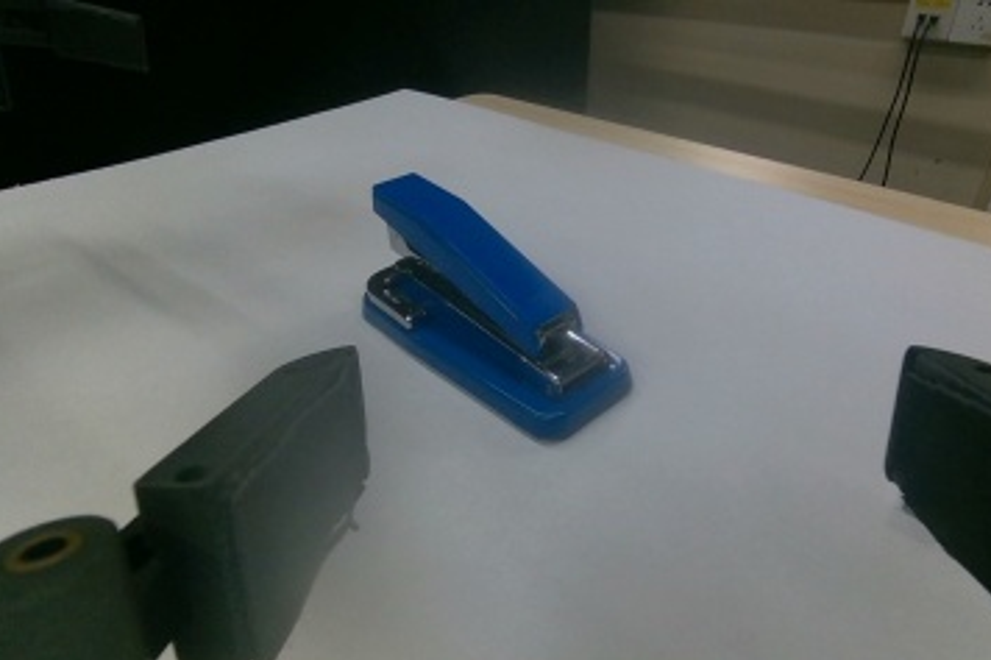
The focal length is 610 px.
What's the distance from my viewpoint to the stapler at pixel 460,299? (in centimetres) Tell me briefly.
The estimated depth of the stapler at pixel 460,299 from the camera is 25 cm.
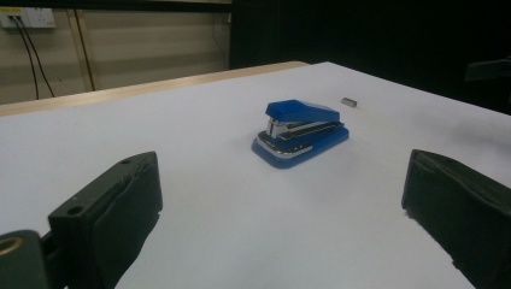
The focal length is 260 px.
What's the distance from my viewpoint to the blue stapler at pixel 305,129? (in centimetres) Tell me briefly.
The estimated depth of the blue stapler at pixel 305,129 from the camera is 31 cm.
